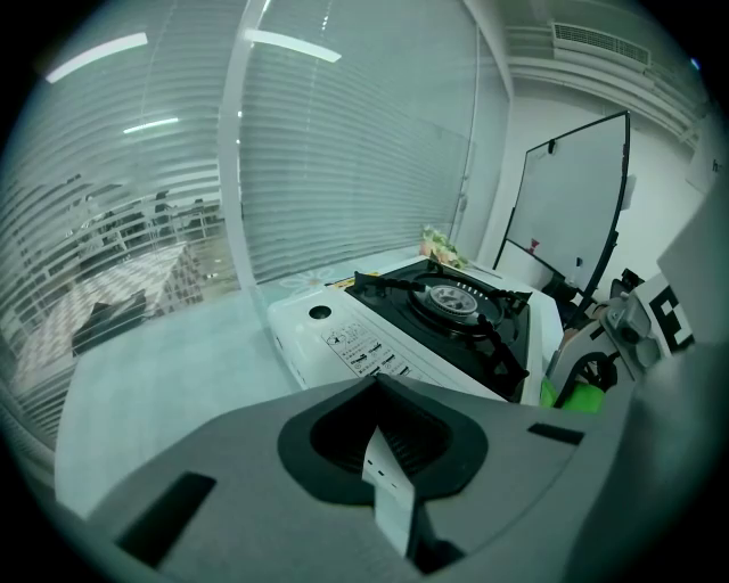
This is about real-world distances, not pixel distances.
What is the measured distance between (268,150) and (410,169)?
0.485 meters

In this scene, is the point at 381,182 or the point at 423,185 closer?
the point at 381,182

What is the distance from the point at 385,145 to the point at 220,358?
648mm

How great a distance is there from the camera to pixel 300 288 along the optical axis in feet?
1.174

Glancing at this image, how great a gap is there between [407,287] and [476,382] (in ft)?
0.426

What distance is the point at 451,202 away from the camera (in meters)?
0.870

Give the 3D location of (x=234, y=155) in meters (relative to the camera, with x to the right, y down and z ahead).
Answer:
(-0.242, -0.243, 0.210)

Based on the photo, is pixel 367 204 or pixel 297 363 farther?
pixel 367 204

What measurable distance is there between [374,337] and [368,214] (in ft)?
1.557

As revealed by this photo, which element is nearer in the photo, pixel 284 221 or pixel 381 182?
pixel 284 221

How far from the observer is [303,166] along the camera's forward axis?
0.329 m

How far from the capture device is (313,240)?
1.444 feet

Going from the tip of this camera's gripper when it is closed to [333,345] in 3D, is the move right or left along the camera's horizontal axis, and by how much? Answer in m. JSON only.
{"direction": "left", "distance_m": 0.038}

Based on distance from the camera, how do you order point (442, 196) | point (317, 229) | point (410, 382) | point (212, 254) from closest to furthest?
point (410, 382)
point (212, 254)
point (317, 229)
point (442, 196)

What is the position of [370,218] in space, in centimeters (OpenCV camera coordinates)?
(0.4, -24.1, 53.9)

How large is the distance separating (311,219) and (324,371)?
0.395m

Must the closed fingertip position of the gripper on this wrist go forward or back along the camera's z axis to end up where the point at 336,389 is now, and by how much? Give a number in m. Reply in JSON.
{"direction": "back", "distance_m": 0.024}

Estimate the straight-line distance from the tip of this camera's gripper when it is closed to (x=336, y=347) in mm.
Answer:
43

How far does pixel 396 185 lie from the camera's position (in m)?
0.544

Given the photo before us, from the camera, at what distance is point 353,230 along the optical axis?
1.694 feet

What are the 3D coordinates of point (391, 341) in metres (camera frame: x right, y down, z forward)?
(0.019, 0.044, 0.147)

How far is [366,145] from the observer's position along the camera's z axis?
15.60 inches

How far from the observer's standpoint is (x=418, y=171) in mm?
579

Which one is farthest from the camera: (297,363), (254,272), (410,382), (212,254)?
(254,272)

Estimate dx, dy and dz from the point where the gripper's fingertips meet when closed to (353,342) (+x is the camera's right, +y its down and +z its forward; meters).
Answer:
(-0.021, -0.010, 0.031)

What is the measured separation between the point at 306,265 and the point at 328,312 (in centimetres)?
32.6

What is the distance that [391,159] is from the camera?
475 millimetres
